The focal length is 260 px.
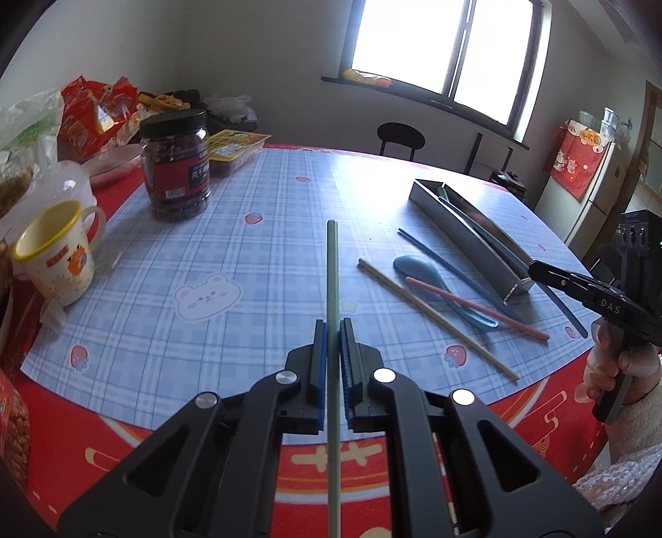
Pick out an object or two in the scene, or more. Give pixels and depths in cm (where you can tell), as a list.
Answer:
- beige chopstick [438, 316]: 24.4 cm
- yellow-rimmed mug [58, 257]
- food tray [236, 149]: 41.5 cm
- black stool [400, 137]: 112.5 cm
- red label [176, 166]: 25.4 cm
- red round table [124, 439]

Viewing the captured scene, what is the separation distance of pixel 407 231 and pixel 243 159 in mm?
324

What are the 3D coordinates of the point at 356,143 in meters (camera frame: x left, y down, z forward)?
(-0.139, -0.668, 1.282)

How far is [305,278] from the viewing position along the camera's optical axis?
262mm

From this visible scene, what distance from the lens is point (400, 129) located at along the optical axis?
1098mm

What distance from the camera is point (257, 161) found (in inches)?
19.27

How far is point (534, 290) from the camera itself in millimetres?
317

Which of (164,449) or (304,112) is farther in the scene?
(304,112)

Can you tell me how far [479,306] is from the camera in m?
0.252

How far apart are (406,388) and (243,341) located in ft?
0.524

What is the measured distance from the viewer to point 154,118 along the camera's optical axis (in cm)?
23.0

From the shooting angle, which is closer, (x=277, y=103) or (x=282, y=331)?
(x=282, y=331)

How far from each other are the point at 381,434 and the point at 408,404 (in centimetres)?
12.5

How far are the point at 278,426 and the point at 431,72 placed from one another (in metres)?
1.754

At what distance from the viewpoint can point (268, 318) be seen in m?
0.218

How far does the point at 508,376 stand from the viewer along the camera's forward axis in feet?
0.653

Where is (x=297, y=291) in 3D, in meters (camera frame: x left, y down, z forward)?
(0.033, 0.025, 0.246)
